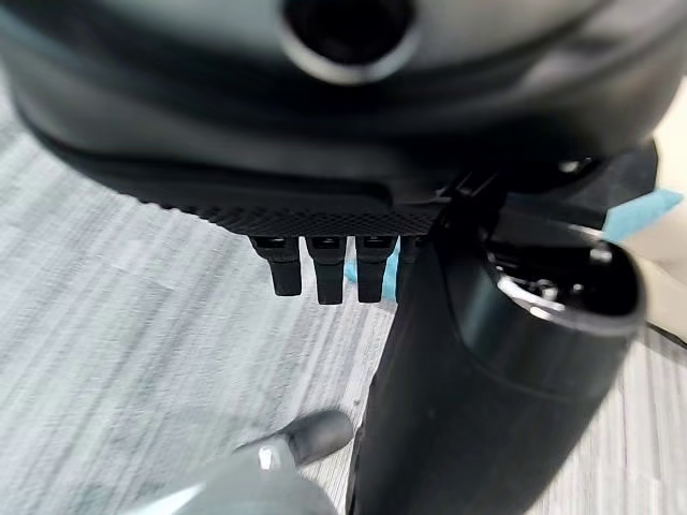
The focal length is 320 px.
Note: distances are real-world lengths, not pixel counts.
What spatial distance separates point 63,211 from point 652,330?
1.46 metres

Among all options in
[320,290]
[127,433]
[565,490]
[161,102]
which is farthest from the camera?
[565,490]

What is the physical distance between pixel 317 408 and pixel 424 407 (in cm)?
57.6

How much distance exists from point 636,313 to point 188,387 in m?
0.61

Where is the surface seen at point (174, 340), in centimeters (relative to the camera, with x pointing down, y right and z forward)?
(11.8, -31.0, 54.7)

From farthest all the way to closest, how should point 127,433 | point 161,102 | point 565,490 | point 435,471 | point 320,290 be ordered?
point 565,490, point 127,433, point 320,290, point 435,471, point 161,102

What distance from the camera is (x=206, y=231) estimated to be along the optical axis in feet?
1.99

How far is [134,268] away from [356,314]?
1.326 feet

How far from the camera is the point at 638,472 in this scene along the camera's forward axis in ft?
2.73

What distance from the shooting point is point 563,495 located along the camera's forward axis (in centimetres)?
73.3

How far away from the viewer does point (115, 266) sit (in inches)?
21.55

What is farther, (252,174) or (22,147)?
(22,147)

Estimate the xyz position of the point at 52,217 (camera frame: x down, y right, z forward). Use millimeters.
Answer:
(-88, -509, 537)

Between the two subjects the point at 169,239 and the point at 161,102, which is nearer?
the point at 161,102

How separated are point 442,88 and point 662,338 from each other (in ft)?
4.33

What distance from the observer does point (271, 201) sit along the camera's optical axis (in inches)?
2.78

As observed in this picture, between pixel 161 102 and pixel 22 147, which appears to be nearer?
pixel 161 102

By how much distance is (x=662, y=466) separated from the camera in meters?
0.87

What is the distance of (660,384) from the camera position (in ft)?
3.07

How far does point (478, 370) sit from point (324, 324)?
590mm

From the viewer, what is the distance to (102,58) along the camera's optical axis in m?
0.04

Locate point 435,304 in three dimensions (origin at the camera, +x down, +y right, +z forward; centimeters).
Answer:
(0.7, 1.5, 6.4)

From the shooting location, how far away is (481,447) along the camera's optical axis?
66 mm
